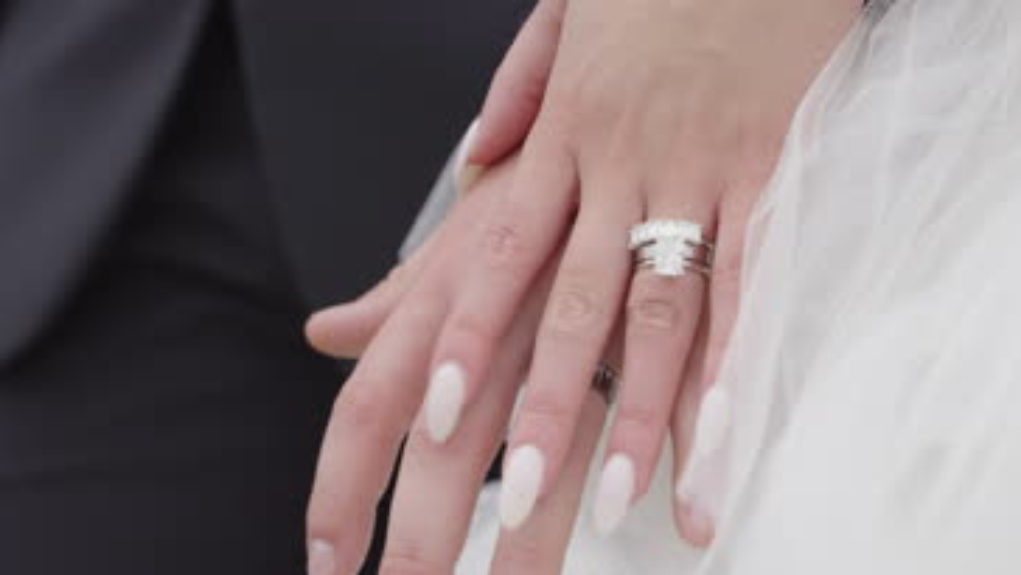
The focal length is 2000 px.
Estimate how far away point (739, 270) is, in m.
0.476
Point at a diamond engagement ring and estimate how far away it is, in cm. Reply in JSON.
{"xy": [671, 248], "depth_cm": 48.7}
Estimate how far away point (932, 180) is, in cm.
47.1
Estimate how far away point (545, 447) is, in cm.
46.6
